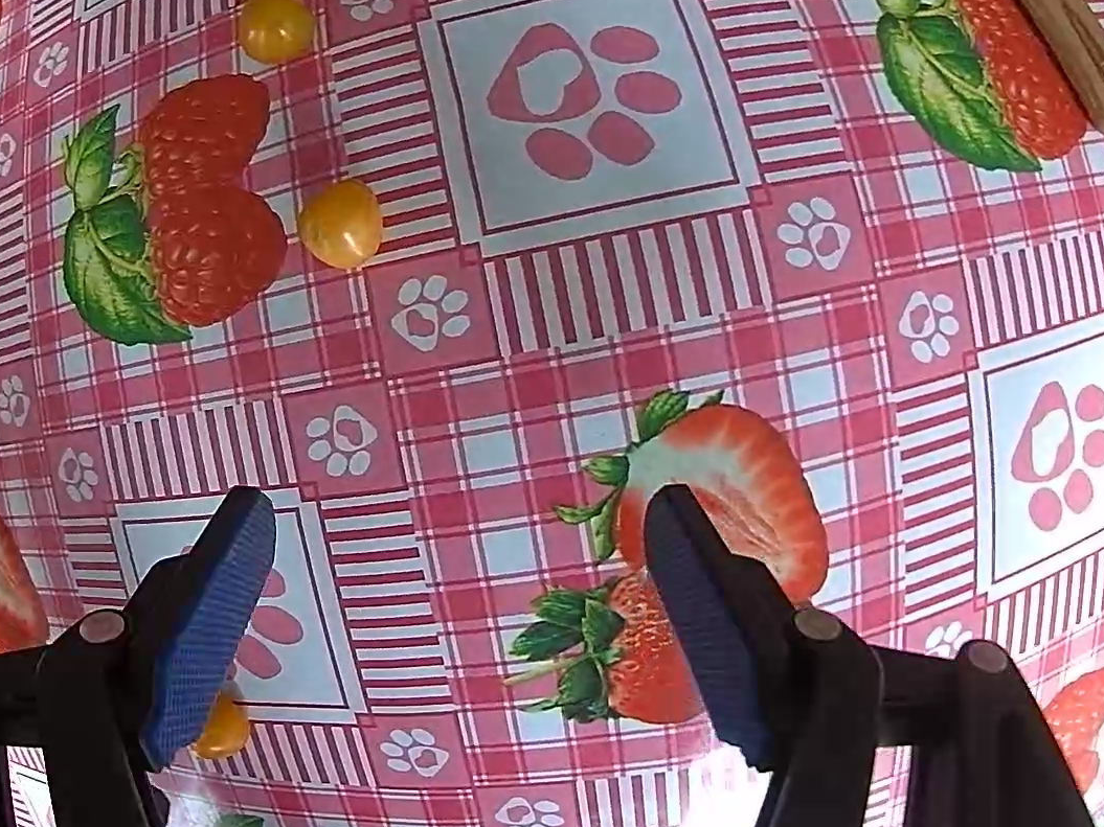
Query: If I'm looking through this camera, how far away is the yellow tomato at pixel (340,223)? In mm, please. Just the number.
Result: 148
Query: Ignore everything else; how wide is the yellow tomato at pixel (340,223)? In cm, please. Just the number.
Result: 2.1
